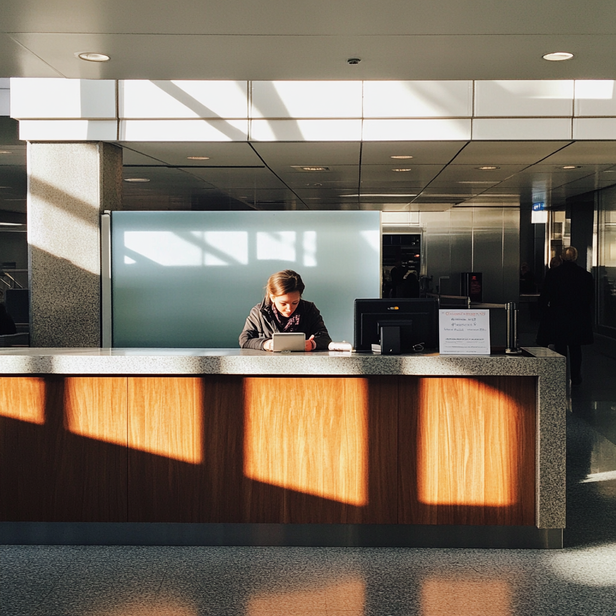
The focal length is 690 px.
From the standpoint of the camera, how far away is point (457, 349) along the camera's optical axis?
4441 millimetres

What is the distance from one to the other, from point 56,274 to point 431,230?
11.6m

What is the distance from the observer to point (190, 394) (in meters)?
4.43

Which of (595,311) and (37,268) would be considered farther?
(595,311)

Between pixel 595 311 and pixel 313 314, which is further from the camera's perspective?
pixel 595 311

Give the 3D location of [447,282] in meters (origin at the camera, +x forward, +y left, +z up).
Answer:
(16.28, -3.27, 0.60)

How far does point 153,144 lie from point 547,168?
526 cm

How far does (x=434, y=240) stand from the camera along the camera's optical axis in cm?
1666

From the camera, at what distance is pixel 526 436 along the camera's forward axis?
4.33 metres

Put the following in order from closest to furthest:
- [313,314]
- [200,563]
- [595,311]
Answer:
[200,563] < [313,314] < [595,311]

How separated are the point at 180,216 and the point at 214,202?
533 cm

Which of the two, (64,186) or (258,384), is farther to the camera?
(64,186)

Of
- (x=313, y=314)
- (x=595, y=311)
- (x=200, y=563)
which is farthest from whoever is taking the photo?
(x=595, y=311)

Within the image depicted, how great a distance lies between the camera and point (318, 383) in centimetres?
438

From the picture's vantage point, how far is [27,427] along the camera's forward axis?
14.7ft

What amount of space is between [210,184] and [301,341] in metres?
5.89

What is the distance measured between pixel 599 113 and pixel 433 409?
12.6ft

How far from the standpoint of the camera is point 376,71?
15.3ft

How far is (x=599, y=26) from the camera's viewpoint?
3828mm

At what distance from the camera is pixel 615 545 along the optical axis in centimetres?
444

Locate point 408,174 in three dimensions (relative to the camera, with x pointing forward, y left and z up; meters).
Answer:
(9.69, -1.41, 1.86)

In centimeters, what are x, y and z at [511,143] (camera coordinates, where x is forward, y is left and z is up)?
(704, -206, 167)

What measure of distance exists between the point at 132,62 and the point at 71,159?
2286 millimetres
